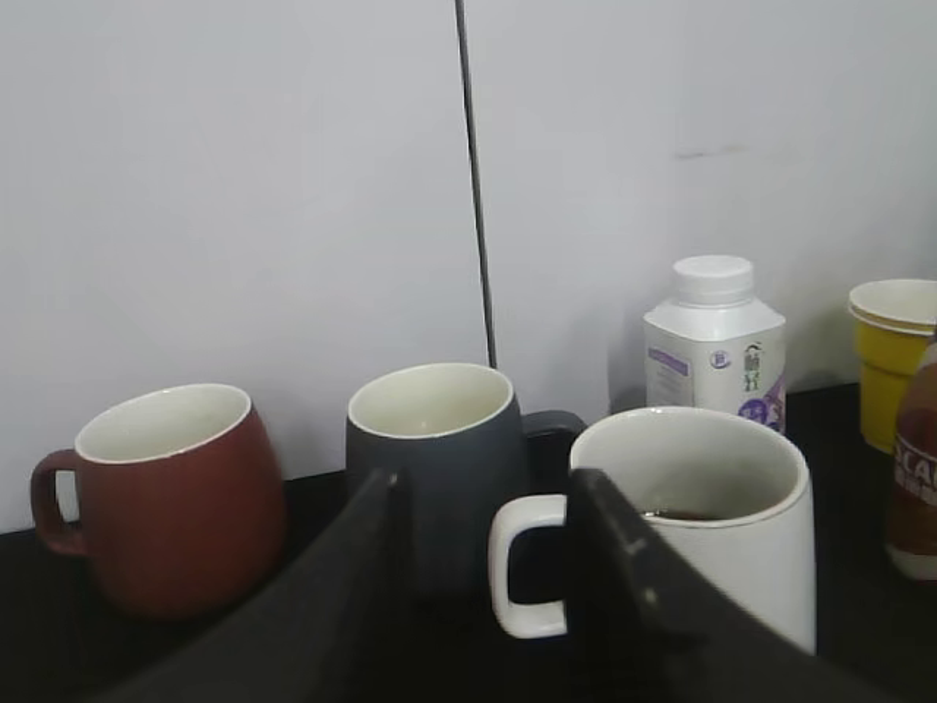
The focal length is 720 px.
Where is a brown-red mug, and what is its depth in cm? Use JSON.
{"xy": [177, 472], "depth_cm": 31.2}
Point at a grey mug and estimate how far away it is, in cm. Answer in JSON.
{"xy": [479, 450], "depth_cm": 30.6}
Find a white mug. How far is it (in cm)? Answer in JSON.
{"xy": [718, 469], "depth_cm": 26.4}
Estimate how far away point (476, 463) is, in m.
0.31
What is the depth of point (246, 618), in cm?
7.5
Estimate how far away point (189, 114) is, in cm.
37.6
